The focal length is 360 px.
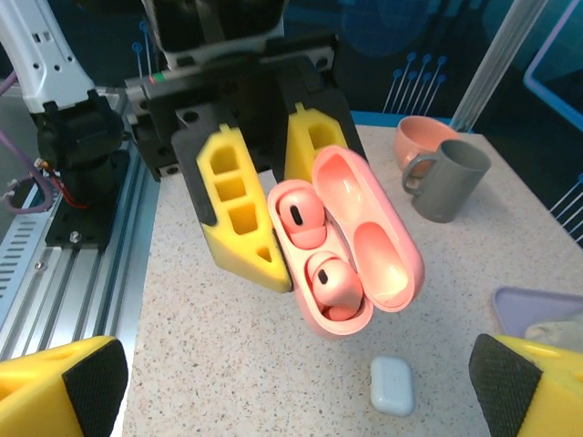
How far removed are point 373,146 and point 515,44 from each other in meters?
0.379

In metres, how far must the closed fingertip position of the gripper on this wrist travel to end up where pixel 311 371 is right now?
0.320

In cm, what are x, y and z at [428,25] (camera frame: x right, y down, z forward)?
(27.9, -40.5, 72.5)

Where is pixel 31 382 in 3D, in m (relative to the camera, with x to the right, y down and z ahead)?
(-0.049, 0.030, 0.067)

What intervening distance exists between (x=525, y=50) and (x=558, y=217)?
0.360 metres

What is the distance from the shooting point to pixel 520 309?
48.9 centimetres

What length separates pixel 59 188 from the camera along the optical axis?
1.452 ft

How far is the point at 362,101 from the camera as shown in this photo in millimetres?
830

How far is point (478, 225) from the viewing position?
608 millimetres

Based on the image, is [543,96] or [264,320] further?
[543,96]

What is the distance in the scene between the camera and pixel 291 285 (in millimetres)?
133

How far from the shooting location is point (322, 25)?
2.284 feet

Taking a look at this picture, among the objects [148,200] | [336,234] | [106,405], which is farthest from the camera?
[148,200]

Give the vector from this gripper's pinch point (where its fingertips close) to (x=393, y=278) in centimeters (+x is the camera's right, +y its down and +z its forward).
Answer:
(3.0, -1.7, 1.8)

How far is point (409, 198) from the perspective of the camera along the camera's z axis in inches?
24.65

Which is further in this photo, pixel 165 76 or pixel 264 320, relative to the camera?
pixel 264 320

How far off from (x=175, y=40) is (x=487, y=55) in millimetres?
863

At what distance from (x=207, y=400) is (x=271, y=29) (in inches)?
13.34

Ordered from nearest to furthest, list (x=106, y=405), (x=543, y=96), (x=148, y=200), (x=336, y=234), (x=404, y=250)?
(x=106, y=405), (x=404, y=250), (x=336, y=234), (x=148, y=200), (x=543, y=96)

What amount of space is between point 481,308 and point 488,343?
0.459 meters

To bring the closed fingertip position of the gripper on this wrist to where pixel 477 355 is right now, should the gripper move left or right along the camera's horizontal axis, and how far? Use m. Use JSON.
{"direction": "right", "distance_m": 0.046}

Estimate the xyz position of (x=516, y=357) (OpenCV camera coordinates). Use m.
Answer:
(0.047, 0.029, 0.075)

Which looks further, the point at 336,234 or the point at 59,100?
the point at 59,100

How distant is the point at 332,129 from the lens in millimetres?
144

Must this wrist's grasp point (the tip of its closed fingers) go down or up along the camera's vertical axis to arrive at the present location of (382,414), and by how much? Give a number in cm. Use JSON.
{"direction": "down", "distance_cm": 16.5}

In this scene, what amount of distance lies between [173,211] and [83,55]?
40.6cm

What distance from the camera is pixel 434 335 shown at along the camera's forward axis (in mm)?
443
